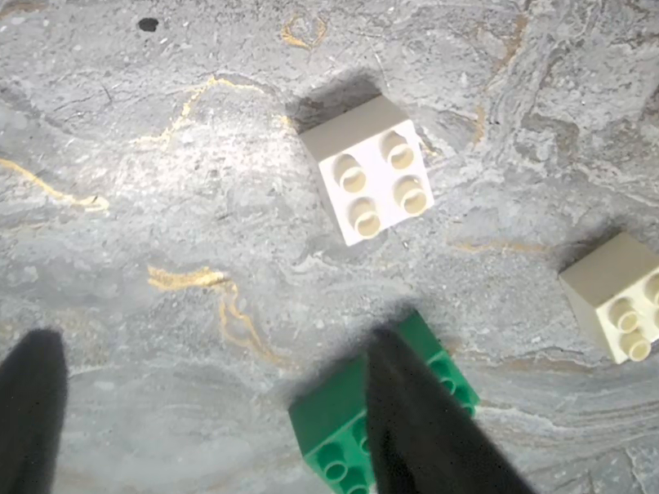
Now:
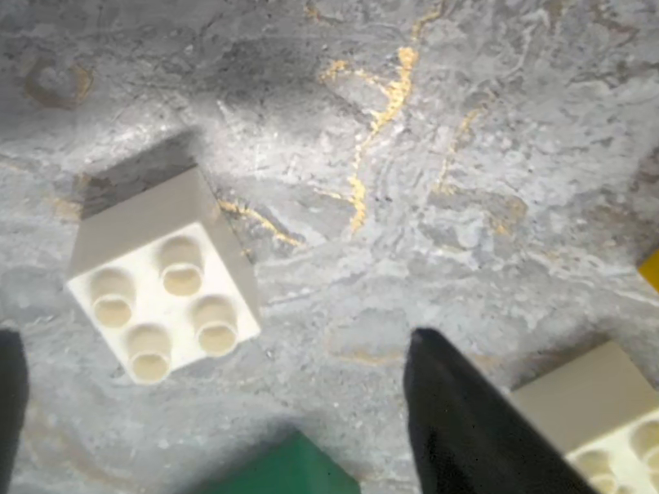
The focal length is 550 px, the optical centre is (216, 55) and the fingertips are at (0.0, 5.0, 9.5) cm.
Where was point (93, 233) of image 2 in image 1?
[318, 138]
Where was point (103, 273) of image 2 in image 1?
[342, 157]
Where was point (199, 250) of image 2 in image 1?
[407, 141]
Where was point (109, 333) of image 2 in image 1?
[342, 203]
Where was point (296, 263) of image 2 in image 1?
[434, 170]
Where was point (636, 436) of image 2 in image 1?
[648, 285]
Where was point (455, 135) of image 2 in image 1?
[541, 78]
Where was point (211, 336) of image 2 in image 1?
[411, 202]
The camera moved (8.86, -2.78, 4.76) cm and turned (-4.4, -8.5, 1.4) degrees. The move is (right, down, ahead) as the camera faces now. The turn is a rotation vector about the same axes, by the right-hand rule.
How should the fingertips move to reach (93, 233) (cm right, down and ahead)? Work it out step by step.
Match in image 1: (318, 138)
Lens distortion: small
Corrected for the turn = (318, 138) rotated by (4.4, 8.5, -1.4) degrees = (406, 94)
Shift in x = 406 − 93 = 313 px
Pixels from centre = 406 − 216 = 190 px
Depth = (focal length × move right − pixels from centre × move ahead) ÷ shift = (550 × 8.86 − 190 × 4.76) ÷ 313 = (4873 − 904.4) ÷ 313 = 3968.6 ÷ 313 = 12.7 cm
Right of the camera ≈ -2.8 cm
Down from the camera ≈ 3.9 cm
Offset = (right, down, depth) − fingertips = (-2.8, 3.9, 12.7) − (0.0, 5.0, 9.5) = (-2.8, -1.1, 3.2) cm
Between the fingers? no
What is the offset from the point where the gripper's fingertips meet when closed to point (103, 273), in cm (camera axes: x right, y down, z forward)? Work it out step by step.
Match in image 1: (342, 157)
Lens distortion: small
Corrected for the turn = (342, 157) rotated by (4.4, 8.5, -1.4) degrees = (432, 113)
Shift in x = 432 − 103 = 329 px
Pixels from centre = 432 − 216 = 216 px
Depth = (focal length × move right − pixels from centre × move ahead) ÷ shift = (550 × 8.86 − 216 × 4.76) ÷ 329 = (4873 − 1028.16) ÷ 329 = 3844.84 ÷ 329 = 11.7 cm
Right of the camera ≈ -2.4 cm
Down from the camera ≈ 4.3 cm
Offset = (right, down, depth) − fingertips = (-2.4, 4.3, 11.7) − (0.0, 5.0, 9.5) = (-2.4, -0.7, 2.2) cm
Between the fingers? no
